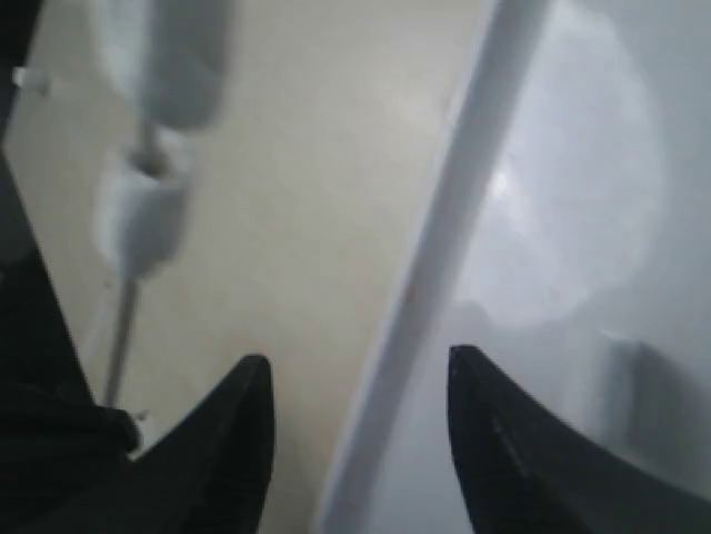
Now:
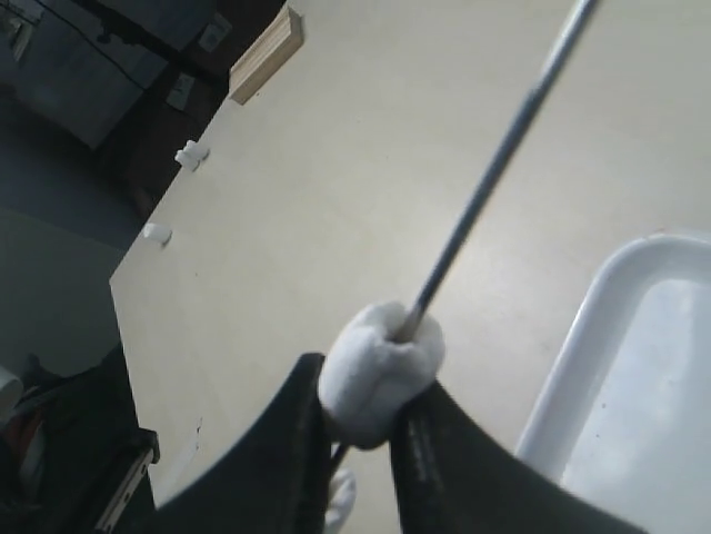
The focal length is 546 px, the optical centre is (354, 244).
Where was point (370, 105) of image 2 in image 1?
out of view
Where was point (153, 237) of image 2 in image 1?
[30, 85]
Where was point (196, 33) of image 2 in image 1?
out of view
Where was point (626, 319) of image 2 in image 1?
[539, 41]
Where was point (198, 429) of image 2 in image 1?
[103, 281]
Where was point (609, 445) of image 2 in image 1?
[517, 199]
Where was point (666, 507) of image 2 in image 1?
[583, 256]
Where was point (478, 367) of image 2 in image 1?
[374, 146]
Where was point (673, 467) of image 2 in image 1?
[592, 208]
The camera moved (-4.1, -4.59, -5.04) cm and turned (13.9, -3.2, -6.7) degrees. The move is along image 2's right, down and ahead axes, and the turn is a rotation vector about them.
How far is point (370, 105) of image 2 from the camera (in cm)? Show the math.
In image 1: out of view, so can't triangulate
Depth by eye: about 45.4 cm
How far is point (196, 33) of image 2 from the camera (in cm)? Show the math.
In image 1: out of view, so can't triangulate
Depth by eye: about 151.1 cm
